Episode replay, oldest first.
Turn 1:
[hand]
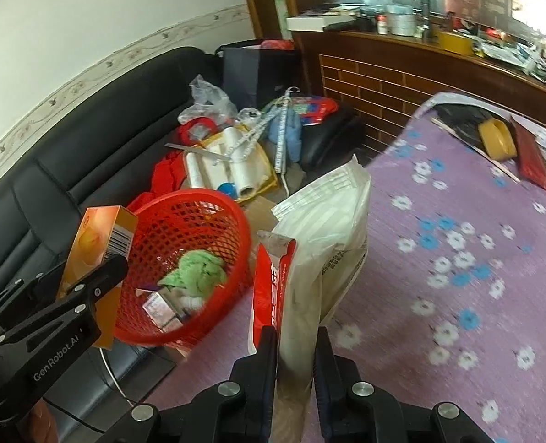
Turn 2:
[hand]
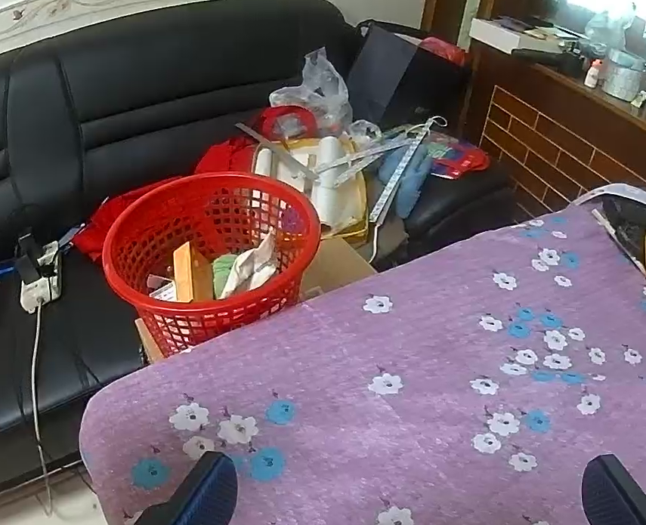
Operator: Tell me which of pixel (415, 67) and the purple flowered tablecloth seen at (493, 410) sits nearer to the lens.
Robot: purple flowered tablecloth seen at (493, 410)
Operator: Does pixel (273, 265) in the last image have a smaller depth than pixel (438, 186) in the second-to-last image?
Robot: No.
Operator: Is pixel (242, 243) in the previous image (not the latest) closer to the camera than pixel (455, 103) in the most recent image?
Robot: Yes.
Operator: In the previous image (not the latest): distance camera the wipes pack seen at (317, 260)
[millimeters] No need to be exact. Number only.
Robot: 101
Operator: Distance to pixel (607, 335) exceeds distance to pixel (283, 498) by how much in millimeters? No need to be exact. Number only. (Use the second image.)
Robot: 123
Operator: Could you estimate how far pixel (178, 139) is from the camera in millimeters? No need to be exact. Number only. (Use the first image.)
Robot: 1028
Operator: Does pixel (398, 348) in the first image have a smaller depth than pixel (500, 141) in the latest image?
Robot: Yes.
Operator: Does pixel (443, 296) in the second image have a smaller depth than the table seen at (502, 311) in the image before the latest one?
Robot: No.
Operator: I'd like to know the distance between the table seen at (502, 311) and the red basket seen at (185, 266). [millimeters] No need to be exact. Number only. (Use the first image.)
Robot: 413
